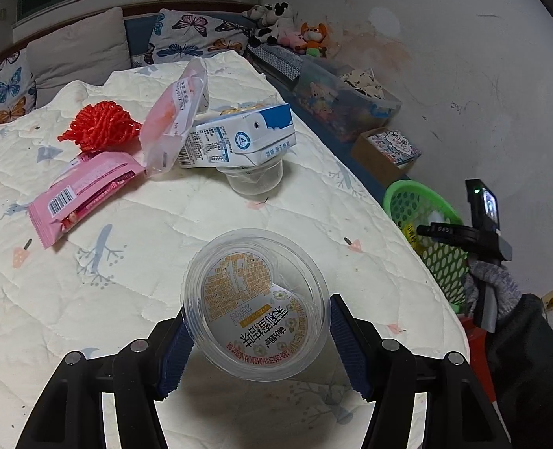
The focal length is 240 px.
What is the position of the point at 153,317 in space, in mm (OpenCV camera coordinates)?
(-88, 67, 150)

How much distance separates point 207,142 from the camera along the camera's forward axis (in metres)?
0.194

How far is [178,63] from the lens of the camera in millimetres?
392

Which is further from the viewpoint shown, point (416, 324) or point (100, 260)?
point (416, 324)

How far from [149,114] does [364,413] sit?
339 mm

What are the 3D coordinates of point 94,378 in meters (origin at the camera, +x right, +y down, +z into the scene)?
(-0.061, 0.052, 0.052)

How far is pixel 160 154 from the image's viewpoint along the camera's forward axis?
0.653ft

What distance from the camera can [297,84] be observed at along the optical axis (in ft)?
3.377

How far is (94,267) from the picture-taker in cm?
15.4

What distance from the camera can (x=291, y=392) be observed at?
0.471 feet

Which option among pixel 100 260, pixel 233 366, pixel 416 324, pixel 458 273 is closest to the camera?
pixel 233 366

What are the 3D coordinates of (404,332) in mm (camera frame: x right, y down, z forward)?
(126, 103, 196)

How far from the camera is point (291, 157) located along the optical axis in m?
0.295

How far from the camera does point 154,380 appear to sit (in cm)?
5.7

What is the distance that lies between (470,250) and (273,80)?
4.325 ft

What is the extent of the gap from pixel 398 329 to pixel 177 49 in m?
1.494

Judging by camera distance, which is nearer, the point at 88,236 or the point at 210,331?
the point at 210,331

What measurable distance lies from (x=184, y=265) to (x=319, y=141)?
0.858 ft

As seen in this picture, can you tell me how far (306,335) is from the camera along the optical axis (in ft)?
0.344

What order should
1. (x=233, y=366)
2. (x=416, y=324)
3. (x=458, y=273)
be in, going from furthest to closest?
1. (x=458, y=273)
2. (x=416, y=324)
3. (x=233, y=366)

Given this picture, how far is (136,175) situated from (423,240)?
564 mm

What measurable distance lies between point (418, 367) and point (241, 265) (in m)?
0.089

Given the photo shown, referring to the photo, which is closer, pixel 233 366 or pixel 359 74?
pixel 233 366
